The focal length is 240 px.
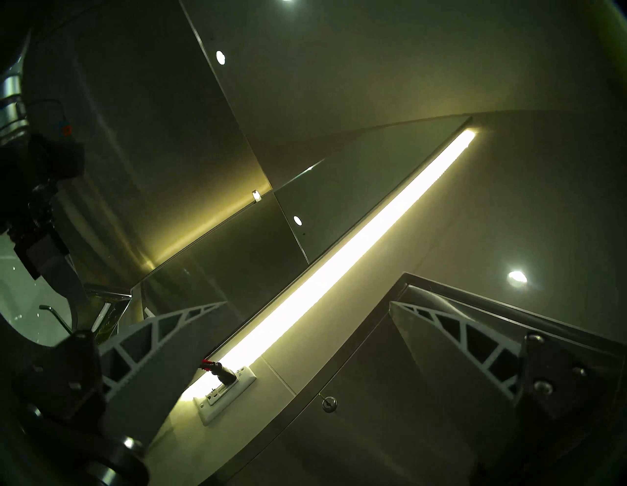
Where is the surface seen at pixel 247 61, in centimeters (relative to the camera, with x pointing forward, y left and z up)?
(221.7, 63.2, 182.2)

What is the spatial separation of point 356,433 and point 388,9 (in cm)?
181.1

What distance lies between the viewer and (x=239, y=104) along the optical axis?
110.74 inches

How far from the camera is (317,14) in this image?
4.650ft

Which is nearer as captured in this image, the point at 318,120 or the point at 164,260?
the point at 164,260

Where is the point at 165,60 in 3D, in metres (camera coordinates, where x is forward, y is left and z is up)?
(0.861, 0.615, 0.771)

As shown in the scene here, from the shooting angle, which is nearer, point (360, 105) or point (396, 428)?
point (396, 428)

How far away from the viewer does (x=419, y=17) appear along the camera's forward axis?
102.8 centimetres

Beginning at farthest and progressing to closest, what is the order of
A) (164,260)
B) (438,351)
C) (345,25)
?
(345,25)
(164,260)
(438,351)

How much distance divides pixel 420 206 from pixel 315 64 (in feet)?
5.530

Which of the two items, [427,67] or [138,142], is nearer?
[138,142]

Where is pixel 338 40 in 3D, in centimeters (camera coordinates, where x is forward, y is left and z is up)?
(145.8, -20.3, 137.1)

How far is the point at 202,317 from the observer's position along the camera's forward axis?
3.57 inches

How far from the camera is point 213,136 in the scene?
1.058 meters

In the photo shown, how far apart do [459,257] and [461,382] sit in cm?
46.5

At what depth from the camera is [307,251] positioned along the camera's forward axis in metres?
0.571

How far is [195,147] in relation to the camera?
102.0 cm

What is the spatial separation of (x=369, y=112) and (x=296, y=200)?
120.7 centimetres

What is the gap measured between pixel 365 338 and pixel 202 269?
53.8 centimetres

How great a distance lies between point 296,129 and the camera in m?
2.361

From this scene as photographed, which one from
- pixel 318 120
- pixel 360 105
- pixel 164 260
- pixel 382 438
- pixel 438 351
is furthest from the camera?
pixel 318 120

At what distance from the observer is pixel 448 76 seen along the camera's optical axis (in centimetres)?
114.6

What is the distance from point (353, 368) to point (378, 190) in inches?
19.85
